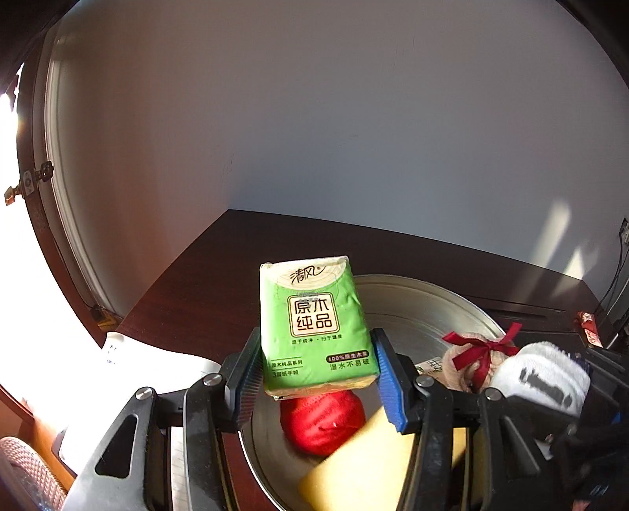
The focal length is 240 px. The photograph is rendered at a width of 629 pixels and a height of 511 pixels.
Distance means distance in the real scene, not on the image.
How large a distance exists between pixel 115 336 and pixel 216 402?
0.27 m

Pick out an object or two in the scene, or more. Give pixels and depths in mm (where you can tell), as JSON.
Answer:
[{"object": "dark wooden table", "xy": [220, 283], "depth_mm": 336}, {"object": "round metal bowl", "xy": [425, 303], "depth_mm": 257}, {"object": "small red packet", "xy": [588, 326]}, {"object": "yellow sponge", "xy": [366, 468], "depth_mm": 108}, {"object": "green tissue pack", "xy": [315, 326], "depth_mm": 105}, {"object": "red ribbon", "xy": [478, 354]}]

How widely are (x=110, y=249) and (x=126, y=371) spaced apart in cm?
82.0

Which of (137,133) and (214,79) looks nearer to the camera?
(214,79)

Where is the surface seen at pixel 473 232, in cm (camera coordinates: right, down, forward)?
(36.2, -8.6, 46.8)

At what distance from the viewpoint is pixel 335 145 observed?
16.54 inches

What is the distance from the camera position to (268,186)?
493mm

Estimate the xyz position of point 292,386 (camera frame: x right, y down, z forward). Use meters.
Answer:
(-0.010, 0.048, 0.091)

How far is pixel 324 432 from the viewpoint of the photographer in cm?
13.5

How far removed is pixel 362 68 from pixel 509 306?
0.51 meters

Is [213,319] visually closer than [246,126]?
Yes

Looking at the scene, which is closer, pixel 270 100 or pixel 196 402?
pixel 196 402

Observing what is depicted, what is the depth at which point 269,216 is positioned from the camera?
528 millimetres

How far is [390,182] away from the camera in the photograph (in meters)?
0.45

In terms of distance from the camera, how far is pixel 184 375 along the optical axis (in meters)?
0.20

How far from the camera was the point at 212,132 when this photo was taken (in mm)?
429

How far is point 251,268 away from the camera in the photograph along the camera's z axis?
14.61 inches

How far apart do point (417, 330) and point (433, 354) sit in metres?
0.04
